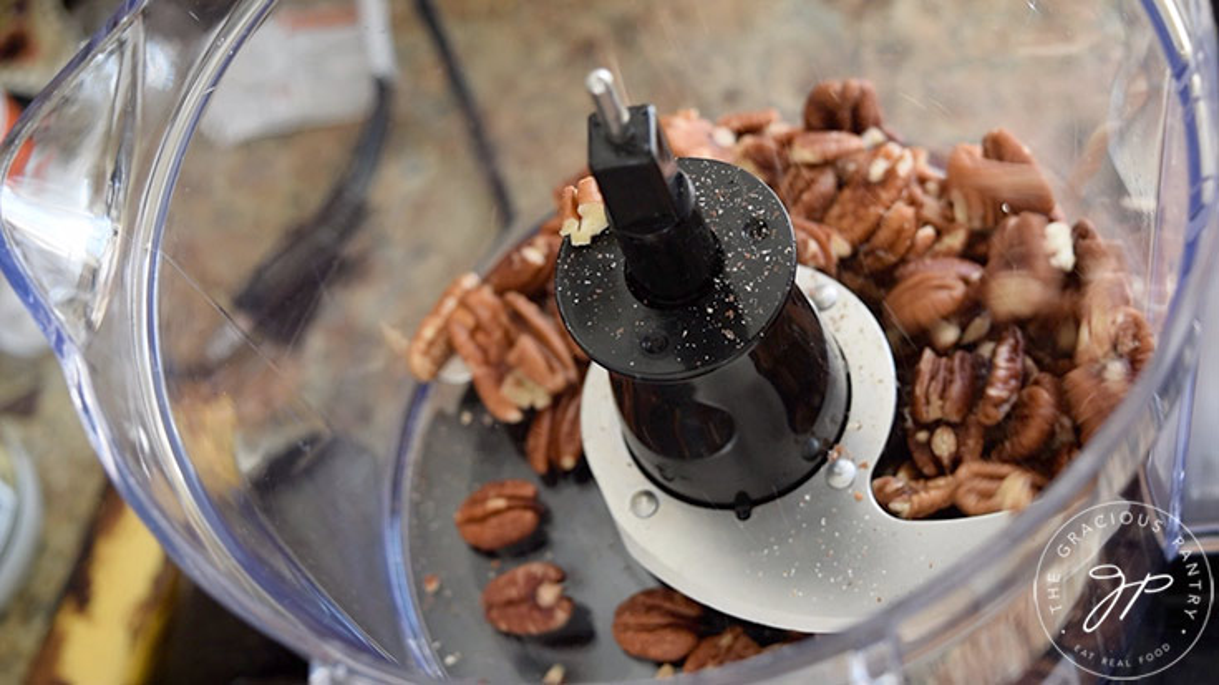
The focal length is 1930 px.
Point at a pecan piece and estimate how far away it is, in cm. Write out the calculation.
Location: (481, 369)
Edge pixels: (455, 312), (509, 422)
Size in pixels = sqrt((509 - 455)**2 + (422 - 312)**2) = 123 px
Real size ~ 2.8 cm
Depth = focal length * real size / size in pixels = 1930 * 2.8 / 123 = 43.9 cm
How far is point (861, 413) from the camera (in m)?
0.39
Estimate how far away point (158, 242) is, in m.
0.41
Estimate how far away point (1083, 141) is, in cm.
42.5
